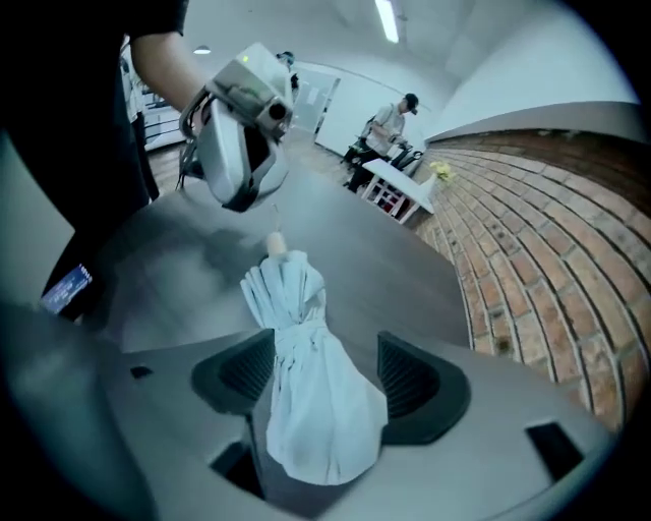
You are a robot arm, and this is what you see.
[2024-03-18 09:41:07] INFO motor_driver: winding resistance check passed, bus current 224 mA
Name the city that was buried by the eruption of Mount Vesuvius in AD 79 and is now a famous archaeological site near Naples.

The city was Pompeii.

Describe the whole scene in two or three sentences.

A wide fisheye view looks over a gripper with black ribbed fingers around a pale folded umbrella, above a grey surface. On the left, someone in dark clothing holds a white and grey device. In the background, a person in a dark cap stands near a white table, beside a brick wall on the right.

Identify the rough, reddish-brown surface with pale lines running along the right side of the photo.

It is a brick wall.

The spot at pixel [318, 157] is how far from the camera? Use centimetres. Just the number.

316.2

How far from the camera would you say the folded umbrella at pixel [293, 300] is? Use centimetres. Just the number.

18.1

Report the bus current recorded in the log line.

224 mA

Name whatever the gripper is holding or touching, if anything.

A folded pale umbrella.

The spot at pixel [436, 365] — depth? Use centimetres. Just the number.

4.3

